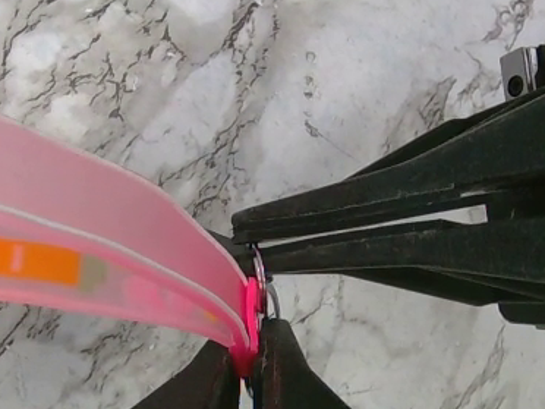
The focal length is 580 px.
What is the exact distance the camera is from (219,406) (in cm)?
8.6

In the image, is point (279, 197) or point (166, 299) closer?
point (166, 299)

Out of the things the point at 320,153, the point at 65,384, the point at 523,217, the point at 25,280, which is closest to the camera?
the point at 25,280

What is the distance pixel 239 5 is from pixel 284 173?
7.8cm

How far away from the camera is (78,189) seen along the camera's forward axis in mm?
88

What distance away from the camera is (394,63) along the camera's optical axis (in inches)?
12.35

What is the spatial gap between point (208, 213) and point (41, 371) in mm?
90

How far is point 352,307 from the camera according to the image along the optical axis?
276mm

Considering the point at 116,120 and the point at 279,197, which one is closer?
the point at 116,120

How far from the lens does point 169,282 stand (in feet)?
0.311

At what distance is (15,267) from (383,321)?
0.737 ft

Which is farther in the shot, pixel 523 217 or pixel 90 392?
pixel 90 392

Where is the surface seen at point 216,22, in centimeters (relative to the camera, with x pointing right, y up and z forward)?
(-2.5, 7.9, 25.9)

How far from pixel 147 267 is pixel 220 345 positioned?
35mm

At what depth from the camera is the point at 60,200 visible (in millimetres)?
85

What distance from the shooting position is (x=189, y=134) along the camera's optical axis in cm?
24.5

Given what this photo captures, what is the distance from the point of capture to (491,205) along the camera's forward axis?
0.378ft

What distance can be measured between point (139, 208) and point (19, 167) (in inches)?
0.78

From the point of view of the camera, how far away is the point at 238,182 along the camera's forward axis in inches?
9.96

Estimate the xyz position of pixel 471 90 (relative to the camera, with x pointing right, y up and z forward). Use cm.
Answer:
(11.7, 6.7, 34.4)

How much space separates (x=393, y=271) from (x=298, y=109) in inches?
5.62

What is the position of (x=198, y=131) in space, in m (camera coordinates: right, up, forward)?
(-0.031, 0.030, 0.247)

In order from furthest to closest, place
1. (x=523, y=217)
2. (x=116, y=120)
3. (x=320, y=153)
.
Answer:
1. (x=320, y=153)
2. (x=116, y=120)
3. (x=523, y=217)
